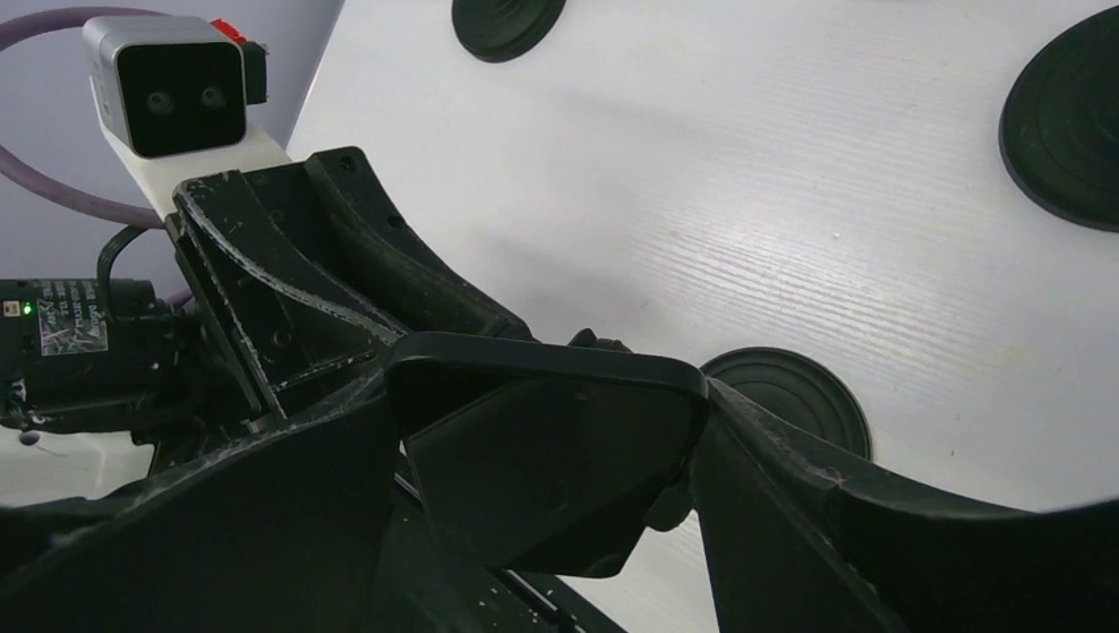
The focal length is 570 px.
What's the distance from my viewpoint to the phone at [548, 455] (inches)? 5.2in, roughly.
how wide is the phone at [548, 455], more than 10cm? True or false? false
